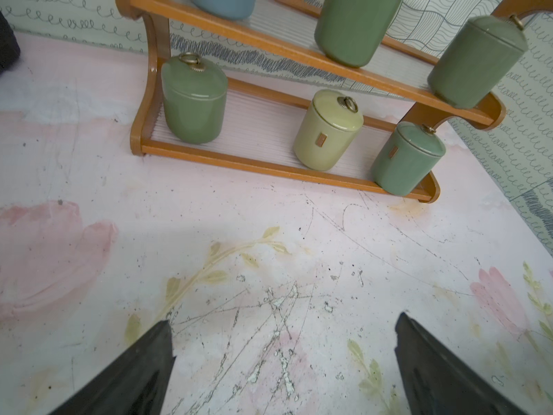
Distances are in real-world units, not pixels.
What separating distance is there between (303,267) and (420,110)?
15.27 inches

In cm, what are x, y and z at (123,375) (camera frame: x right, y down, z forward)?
(-4.4, 4.6, 7.0)

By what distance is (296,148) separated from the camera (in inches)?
14.48

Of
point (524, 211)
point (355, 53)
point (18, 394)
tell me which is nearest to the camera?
point (18, 394)

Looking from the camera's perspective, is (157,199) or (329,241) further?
(329,241)

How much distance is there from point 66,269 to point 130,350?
8.33 inches

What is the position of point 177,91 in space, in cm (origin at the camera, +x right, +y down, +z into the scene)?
(-10.9, -12.1, 26.0)

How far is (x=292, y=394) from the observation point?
23.2 cm

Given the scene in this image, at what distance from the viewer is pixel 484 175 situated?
1.872 feet

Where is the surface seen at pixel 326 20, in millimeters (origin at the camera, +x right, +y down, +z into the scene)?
(53, -185, 241)

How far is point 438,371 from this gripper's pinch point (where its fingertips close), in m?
0.052

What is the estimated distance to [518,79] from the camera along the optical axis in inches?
22.44

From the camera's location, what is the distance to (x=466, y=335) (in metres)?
0.321

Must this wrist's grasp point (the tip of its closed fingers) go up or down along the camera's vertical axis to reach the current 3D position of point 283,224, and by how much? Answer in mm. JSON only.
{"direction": "up", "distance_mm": 26}

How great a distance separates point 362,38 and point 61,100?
38.2cm

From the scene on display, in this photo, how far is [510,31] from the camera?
0.795 feet

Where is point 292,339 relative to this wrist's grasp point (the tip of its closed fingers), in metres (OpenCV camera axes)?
(0.014, 0.085, 0.159)

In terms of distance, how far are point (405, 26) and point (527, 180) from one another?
48.1 cm

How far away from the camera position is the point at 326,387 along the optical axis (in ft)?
0.794

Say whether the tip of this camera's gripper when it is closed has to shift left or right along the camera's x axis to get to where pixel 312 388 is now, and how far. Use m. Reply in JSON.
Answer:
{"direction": "right", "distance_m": 0.033}

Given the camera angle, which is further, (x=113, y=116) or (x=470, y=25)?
(x=113, y=116)

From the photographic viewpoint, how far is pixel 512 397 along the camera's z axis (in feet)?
0.970

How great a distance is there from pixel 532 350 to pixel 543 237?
36.8cm

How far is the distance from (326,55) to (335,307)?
279 mm

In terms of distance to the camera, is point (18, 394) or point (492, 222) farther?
point (492, 222)

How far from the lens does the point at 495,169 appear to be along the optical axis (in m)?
0.631

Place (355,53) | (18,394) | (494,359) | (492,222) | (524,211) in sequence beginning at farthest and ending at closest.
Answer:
(524,211) → (492,222) → (494,359) → (355,53) → (18,394)
